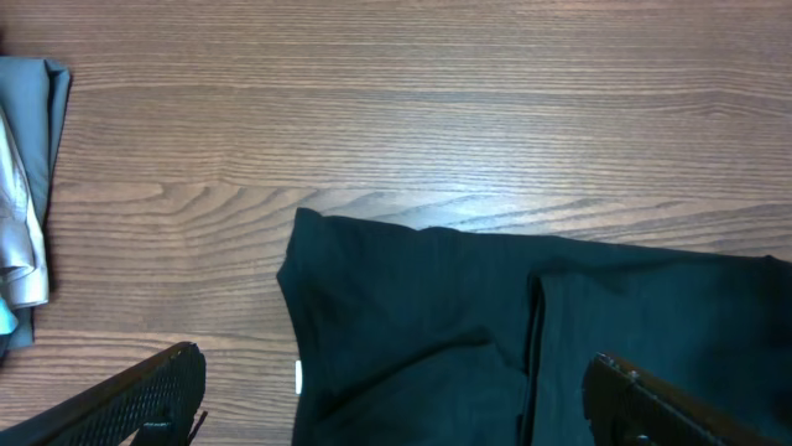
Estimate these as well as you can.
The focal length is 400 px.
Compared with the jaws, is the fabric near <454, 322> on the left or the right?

right

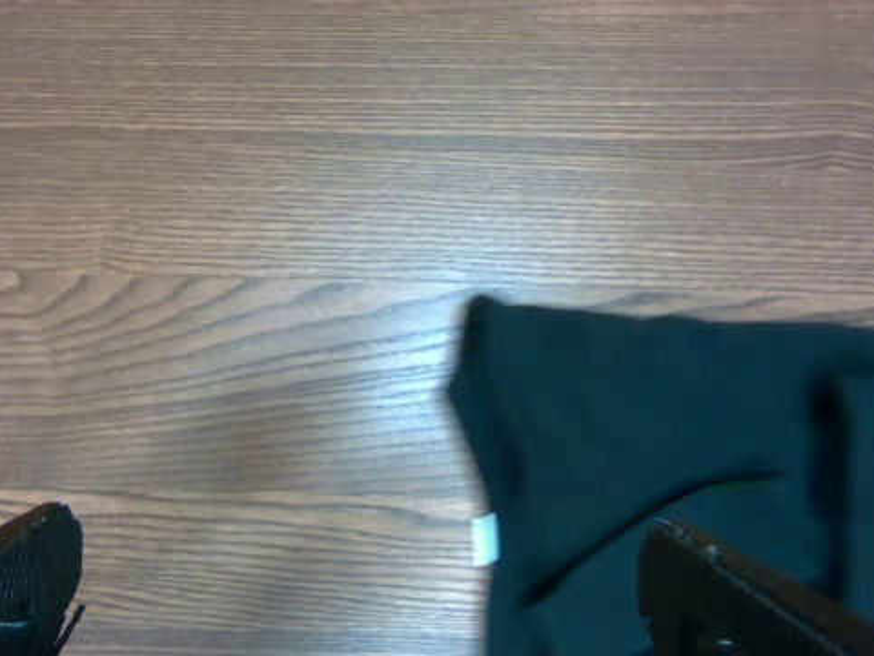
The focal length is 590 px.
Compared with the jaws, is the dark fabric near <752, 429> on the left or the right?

right

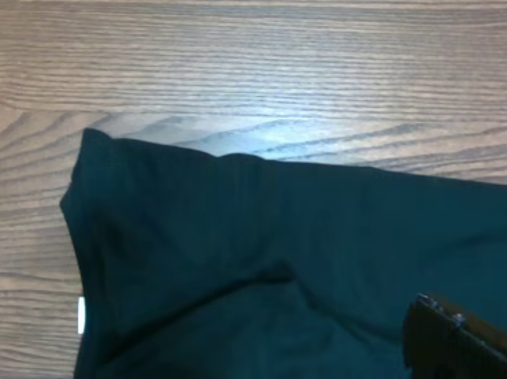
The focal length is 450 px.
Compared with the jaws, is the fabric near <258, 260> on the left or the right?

right

